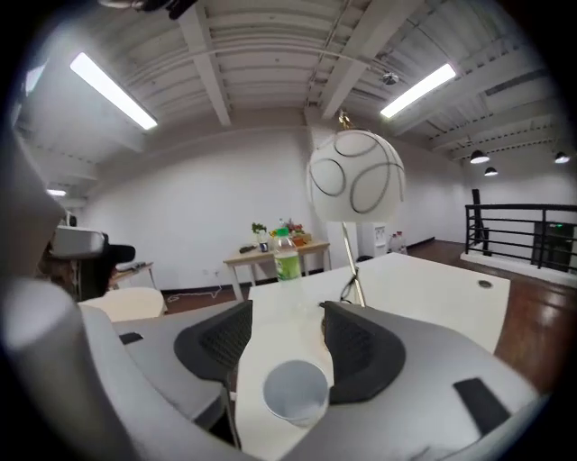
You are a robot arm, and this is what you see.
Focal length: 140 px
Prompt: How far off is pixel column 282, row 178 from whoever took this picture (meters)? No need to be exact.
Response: 2.2

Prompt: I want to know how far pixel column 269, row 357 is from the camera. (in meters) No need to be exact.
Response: 0.2

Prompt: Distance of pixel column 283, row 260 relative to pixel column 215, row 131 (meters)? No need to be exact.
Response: 2.6

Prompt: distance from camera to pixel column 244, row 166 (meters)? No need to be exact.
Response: 2.0

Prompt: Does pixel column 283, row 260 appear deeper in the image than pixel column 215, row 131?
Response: No.

